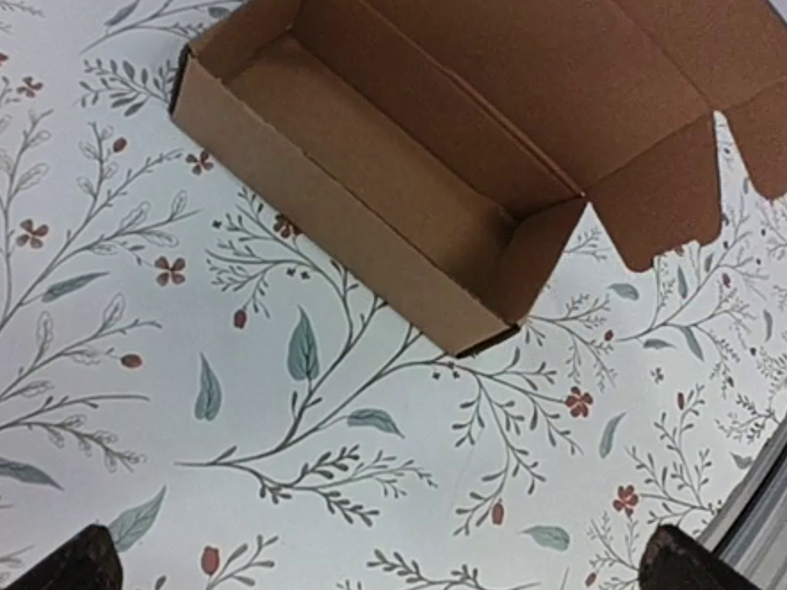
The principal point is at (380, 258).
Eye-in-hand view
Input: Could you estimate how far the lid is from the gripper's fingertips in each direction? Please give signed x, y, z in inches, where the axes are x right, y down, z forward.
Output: (2.8, -6.0, 4.7)
